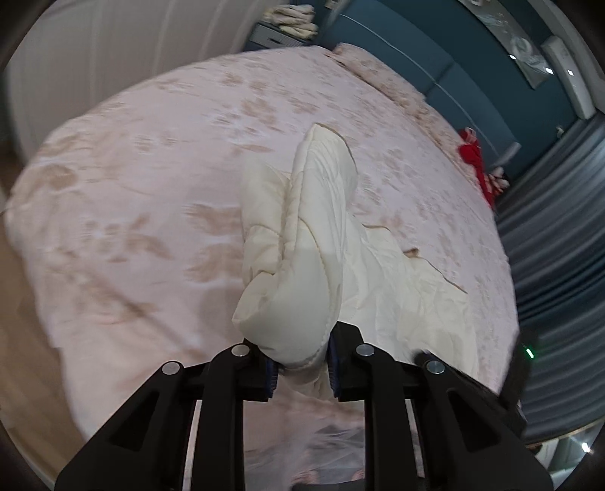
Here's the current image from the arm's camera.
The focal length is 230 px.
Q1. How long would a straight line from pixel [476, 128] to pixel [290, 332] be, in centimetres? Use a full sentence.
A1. The straight-line distance between pixel [476, 128] and pixel [290, 332] is 215.0 cm.

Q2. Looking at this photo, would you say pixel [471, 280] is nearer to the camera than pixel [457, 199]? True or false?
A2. true

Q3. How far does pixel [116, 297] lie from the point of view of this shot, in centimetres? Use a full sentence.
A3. Pixel [116, 297] is at a depth of 17.4 cm.

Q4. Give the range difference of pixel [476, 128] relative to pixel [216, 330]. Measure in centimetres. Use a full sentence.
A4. Behind pixel [216, 330], at a greater camera distance, sits pixel [476, 128], by 111.4 cm.

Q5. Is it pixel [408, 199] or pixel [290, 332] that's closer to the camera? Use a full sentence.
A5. Measured from the camera, the closer of pixel [408, 199] and pixel [290, 332] is pixel [290, 332].

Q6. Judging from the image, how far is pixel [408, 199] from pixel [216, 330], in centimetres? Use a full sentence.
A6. The segment joining pixel [408, 199] and pixel [216, 330] has a length of 56.6 cm.

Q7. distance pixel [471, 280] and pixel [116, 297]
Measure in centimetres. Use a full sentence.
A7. Between pixel [471, 280] and pixel [116, 297], the distance is 83.9 cm.

